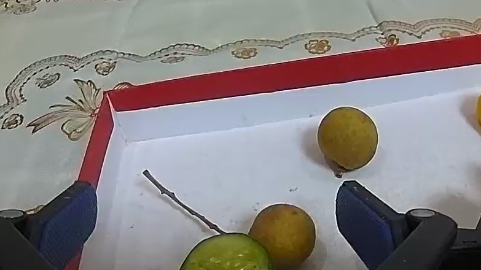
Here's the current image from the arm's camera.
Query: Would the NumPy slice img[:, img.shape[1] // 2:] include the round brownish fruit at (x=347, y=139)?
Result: yes
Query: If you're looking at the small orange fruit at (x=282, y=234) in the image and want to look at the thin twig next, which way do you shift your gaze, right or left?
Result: left
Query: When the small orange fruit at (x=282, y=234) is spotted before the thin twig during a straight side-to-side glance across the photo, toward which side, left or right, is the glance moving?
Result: left
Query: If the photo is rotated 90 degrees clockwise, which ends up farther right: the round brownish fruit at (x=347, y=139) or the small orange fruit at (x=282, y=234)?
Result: the round brownish fruit
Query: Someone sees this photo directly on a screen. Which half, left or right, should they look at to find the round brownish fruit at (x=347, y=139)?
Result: right
